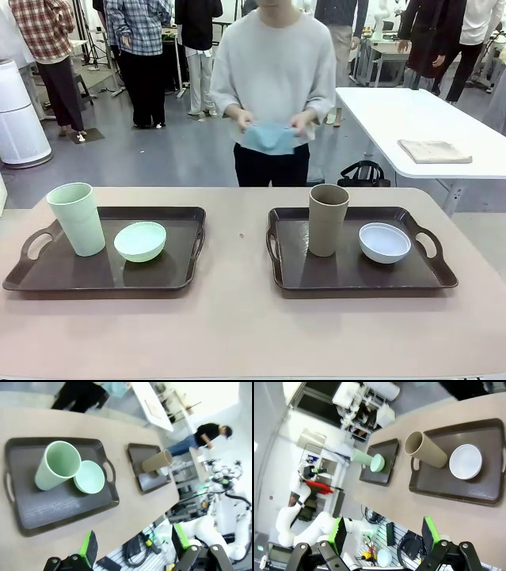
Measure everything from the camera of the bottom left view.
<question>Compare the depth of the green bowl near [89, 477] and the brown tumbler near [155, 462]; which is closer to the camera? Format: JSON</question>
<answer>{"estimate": "green bowl"}</answer>
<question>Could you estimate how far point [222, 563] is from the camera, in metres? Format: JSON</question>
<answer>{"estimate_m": 0.064}</answer>
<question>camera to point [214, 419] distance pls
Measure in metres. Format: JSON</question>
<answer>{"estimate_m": 3.505}</answer>
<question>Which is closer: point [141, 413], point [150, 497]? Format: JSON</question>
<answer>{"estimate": "point [150, 497]"}</answer>
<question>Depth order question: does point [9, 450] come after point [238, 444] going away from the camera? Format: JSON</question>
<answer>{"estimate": false}</answer>
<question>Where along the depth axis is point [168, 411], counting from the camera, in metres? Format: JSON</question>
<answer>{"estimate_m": 3.871}</answer>
